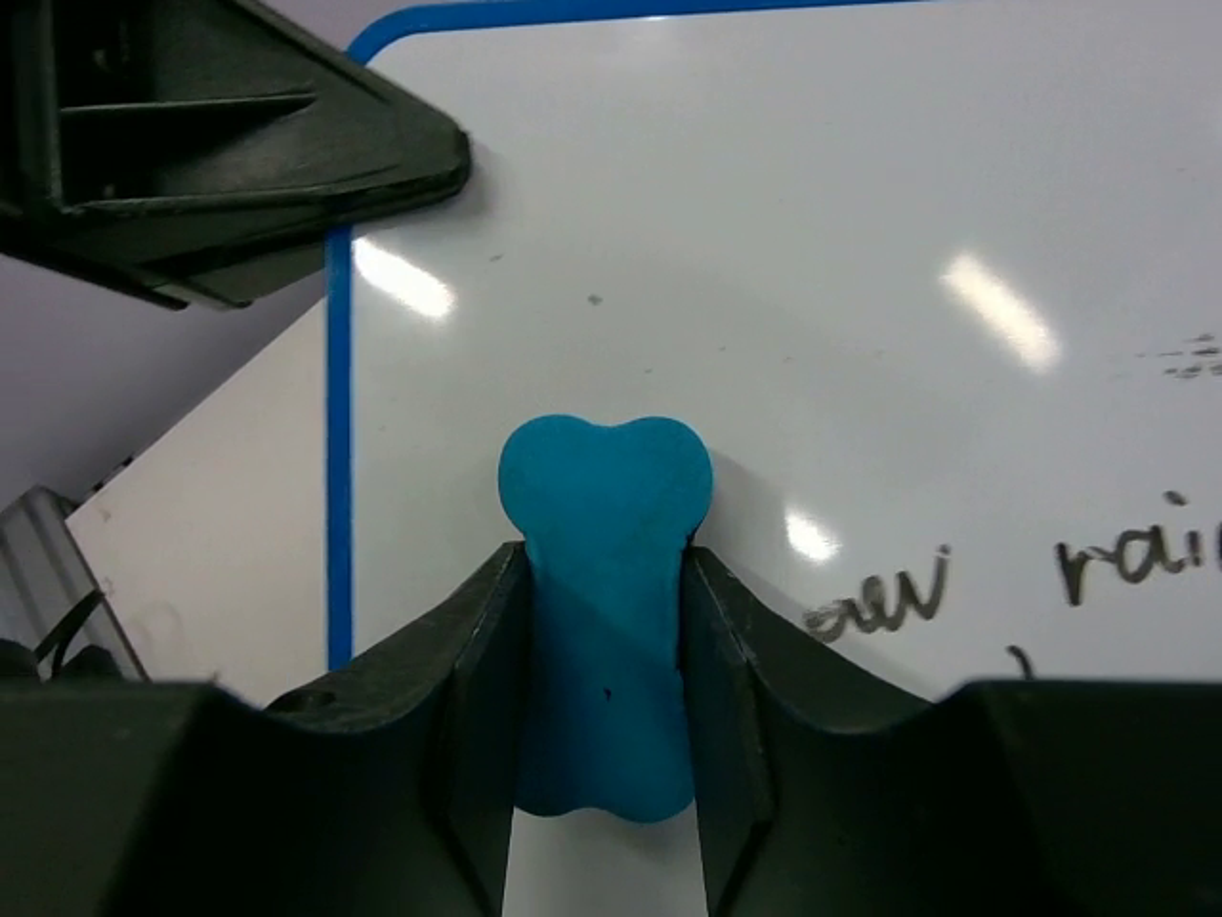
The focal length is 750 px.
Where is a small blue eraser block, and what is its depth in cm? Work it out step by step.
Pixel: (608, 501)
Opposite edges: (598, 806), (606, 426)
Span in the image = √((606 − 598)² + (806 − 426)²) = 380 px
True span ≈ 6.5 cm
Depth = focal length × true span / span in the image = 750 × 6.5 / 380 = 12.8 cm
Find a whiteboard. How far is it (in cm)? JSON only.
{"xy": [892, 247], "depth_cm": 14.2}
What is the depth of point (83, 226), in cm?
14.8
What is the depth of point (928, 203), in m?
0.142
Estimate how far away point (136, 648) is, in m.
0.495
